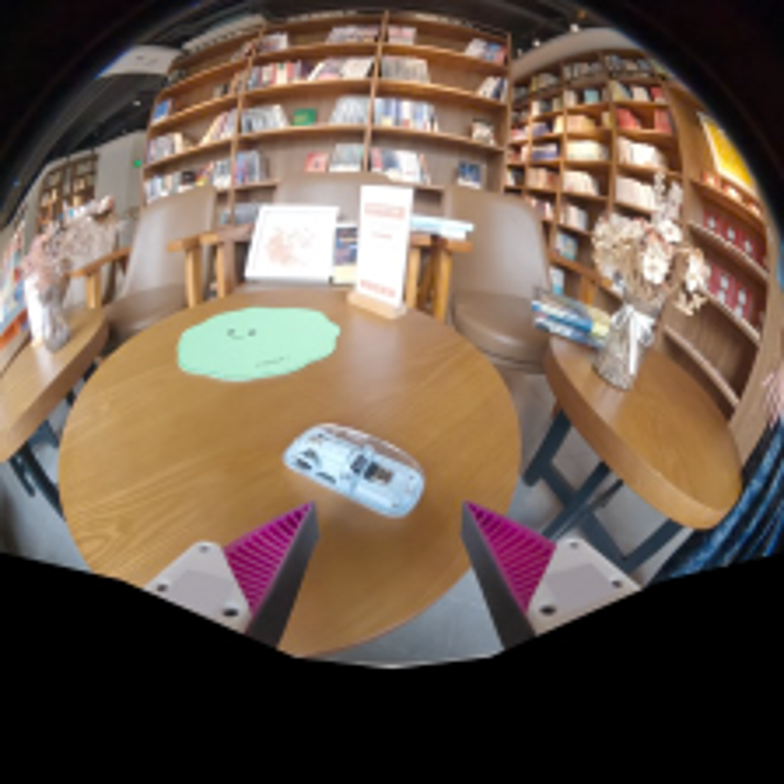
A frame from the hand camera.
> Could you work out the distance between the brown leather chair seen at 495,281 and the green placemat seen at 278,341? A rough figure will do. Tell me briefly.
Somewhere around 94cm.
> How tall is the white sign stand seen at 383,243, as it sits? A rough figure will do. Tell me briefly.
It's 20cm tall.
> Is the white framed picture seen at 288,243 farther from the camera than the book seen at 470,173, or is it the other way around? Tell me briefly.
I think the book.
